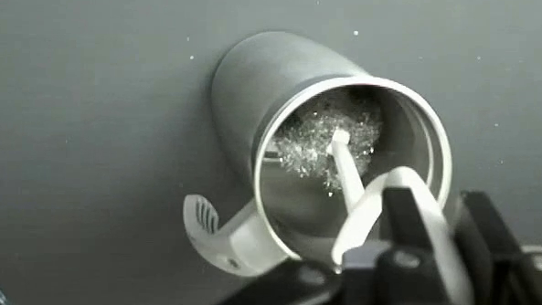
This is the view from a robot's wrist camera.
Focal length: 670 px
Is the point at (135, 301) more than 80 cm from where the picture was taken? No.
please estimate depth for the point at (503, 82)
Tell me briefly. Looks like 52 cm.
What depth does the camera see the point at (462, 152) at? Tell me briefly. Maybe 53 cm.
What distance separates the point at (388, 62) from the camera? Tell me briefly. Roughly 51 cm.
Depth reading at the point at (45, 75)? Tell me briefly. About 48 cm from the camera.
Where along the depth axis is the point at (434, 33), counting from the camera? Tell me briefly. That's 51 cm.
